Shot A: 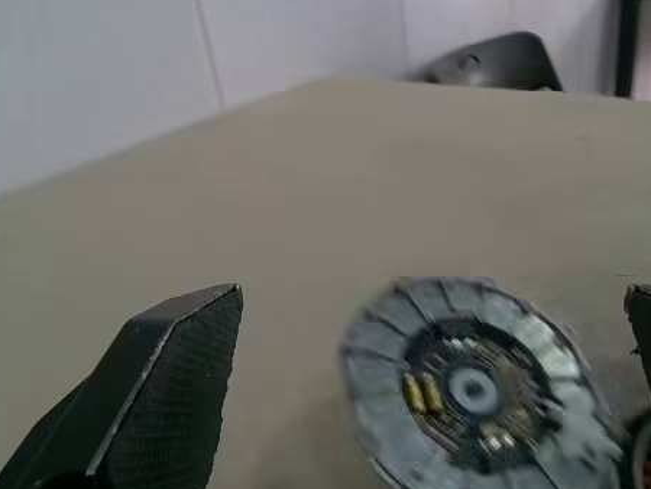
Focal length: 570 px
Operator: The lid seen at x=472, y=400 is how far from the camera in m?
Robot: 0.164 m.
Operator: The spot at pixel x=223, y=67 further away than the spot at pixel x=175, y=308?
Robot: Yes.
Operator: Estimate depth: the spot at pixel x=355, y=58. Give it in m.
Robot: 0.875 m.
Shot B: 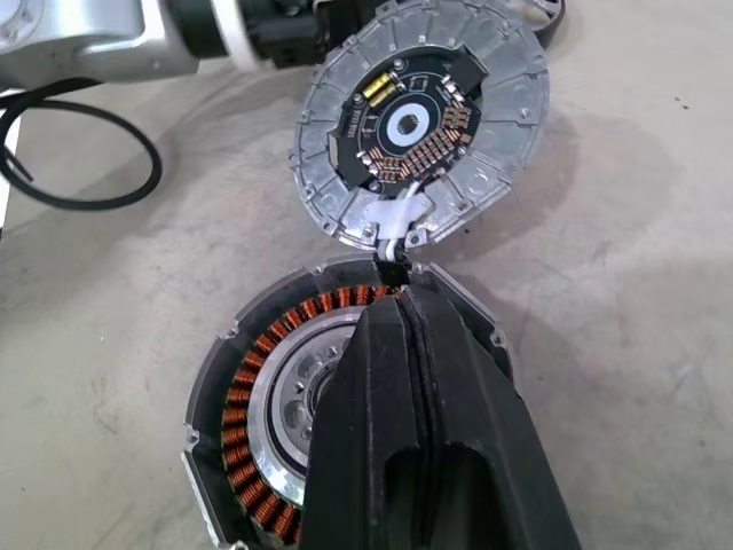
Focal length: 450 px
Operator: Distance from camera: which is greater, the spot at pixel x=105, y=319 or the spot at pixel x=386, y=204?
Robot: The spot at pixel x=105, y=319.
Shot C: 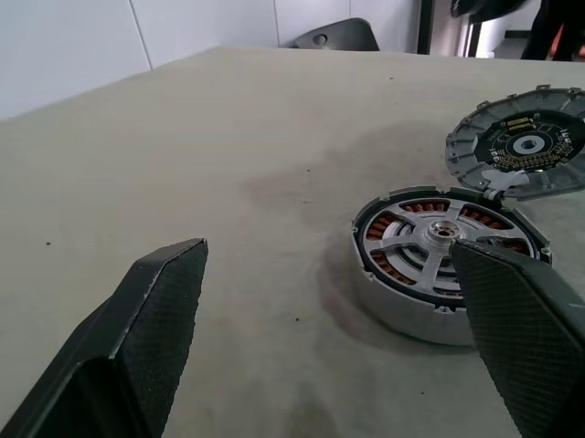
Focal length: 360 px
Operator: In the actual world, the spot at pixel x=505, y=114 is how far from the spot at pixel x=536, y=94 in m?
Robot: 0.018 m.
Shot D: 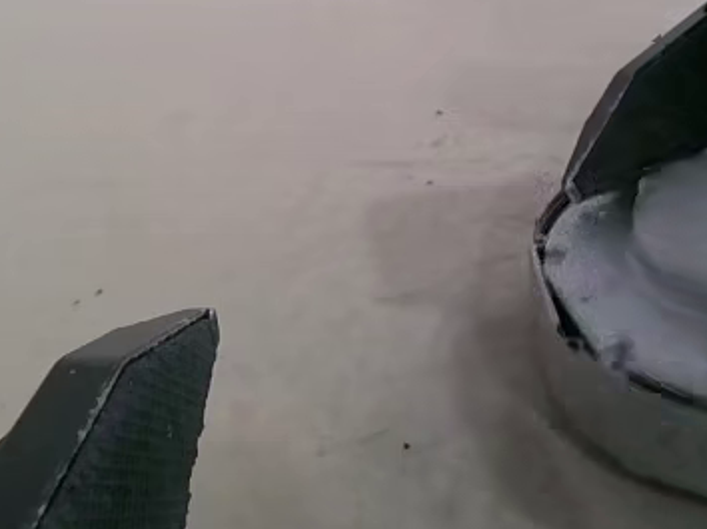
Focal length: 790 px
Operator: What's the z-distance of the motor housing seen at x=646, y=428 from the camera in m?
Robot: 0.138 m.
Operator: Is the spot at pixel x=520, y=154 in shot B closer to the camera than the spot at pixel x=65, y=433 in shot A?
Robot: No.
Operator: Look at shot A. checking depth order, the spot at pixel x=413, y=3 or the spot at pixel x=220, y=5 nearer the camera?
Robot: The spot at pixel x=220, y=5.
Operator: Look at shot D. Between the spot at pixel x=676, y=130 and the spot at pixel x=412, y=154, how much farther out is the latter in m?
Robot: 0.087 m.
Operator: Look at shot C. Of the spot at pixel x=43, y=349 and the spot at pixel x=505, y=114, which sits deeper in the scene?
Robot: The spot at pixel x=505, y=114.
